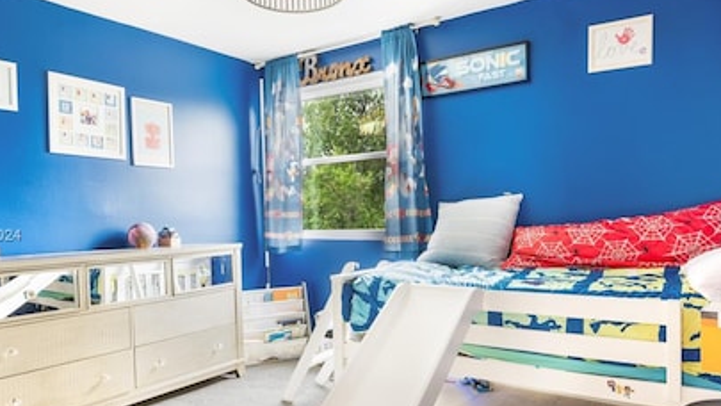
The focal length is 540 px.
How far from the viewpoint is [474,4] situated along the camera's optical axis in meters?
3.34

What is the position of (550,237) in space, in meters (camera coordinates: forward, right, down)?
(2.98, 1.06, 0.20)

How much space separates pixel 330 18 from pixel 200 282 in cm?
185

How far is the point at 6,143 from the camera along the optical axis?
2.90 metres

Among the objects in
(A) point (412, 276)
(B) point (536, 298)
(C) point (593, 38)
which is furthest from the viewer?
(C) point (593, 38)

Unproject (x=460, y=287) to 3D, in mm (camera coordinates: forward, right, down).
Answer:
(2187, 410, 350)

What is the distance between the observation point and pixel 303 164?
4.17 metres

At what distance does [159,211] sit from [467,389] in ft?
7.57

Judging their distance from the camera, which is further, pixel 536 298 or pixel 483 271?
pixel 483 271

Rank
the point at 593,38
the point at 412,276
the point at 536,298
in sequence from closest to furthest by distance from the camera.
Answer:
the point at 536,298
the point at 412,276
the point at 593,38

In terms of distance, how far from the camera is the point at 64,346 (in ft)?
8.54

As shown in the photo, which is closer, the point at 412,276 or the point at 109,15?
the point at 412,276

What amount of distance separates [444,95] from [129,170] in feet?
6.90

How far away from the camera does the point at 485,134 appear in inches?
136

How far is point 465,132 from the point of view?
3527 millimetres

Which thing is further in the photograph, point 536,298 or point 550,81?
point 550,81

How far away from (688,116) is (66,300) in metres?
3.32

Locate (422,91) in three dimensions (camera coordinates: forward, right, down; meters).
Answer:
(3.67, 0.42, -0.74)

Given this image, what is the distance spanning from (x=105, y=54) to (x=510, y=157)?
2.58 metres

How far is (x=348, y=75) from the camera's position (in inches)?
155

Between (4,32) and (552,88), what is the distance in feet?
9.98

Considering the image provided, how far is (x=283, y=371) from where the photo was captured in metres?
3.50

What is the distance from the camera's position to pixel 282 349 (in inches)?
148
